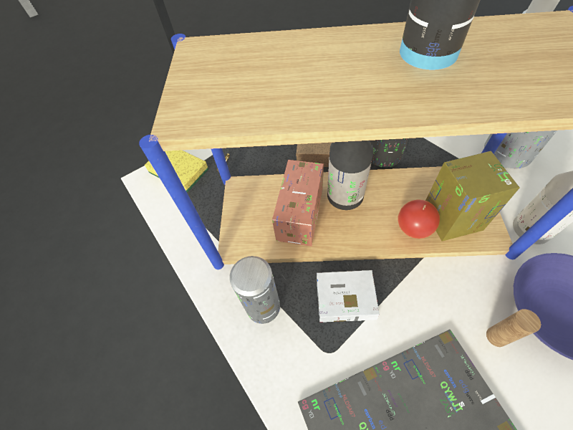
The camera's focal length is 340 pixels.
Q: Which is farther from the spot the photo was taken from, the bottle located at (349,173) or the can located at (256,289)?
A: The bottle
Q: Report the depth value at the spot at pixel (458,9).
A: 30.9 centimeters
Q: Estimate, in the real 3D scene, the distance from the bottle located at (349,173) to the can located at (256,289).
A: 22.8 centimeters
Q: The cylinder located at (513,328) or the spot at pixel (7,156), which one's closer?
A: The cylinder located at (513,328)
Q: camera to the box located at (470,194) distance pls
A: 46.1 centimeters
Q: Along the viewing direction, how far away is the spot at pixel (112,269)?
A: 136.3 centimeters
Q: Guess how far the spot at pixel (18,67) is from the lens.
A: 217.4 centimeters
